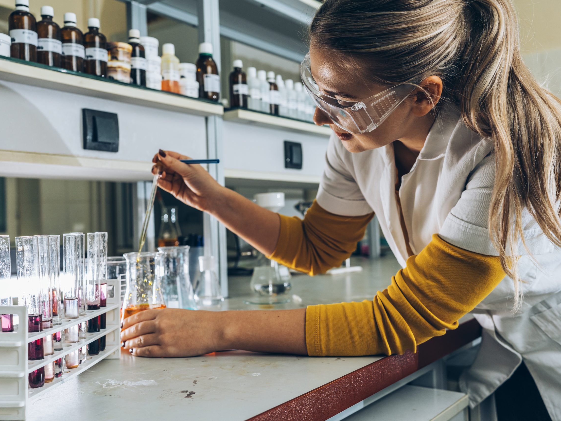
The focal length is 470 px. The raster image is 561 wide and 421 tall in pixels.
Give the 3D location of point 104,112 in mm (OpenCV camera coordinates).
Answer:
(-419, -233, 1111)

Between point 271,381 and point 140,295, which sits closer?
point 271,381

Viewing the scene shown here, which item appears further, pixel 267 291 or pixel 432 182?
pixel 267 291

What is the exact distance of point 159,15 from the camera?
212 cm

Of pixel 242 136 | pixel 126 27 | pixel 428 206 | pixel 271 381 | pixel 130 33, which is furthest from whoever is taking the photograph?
pixel 126 27

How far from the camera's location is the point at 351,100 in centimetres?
80

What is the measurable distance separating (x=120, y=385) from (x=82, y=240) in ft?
0.73

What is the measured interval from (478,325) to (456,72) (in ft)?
2.07

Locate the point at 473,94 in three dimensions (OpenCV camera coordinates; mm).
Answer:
(316, -190, 774)

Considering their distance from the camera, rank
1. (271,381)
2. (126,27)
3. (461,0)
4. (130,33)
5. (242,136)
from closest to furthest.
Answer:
1. (271,381)
2. (461,0)
3. (130,33)
4. (242,136)
5. (126,27)

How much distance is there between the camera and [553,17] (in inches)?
101

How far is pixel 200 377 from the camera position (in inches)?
27.3

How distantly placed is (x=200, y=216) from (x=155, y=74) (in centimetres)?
70

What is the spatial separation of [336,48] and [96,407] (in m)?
0.64

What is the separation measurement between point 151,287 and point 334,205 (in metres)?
0.51

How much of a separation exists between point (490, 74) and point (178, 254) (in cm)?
75

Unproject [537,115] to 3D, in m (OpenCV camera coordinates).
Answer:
(0.41, -0.15, 0.77)

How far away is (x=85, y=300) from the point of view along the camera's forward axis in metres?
0.72

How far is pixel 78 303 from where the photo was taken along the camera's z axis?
682 millimetres

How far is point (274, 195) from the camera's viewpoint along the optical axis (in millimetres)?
1435

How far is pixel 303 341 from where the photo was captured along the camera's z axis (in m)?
0.79

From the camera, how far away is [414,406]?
0.89 metres

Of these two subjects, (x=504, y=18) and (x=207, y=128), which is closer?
(x=504, y=18)
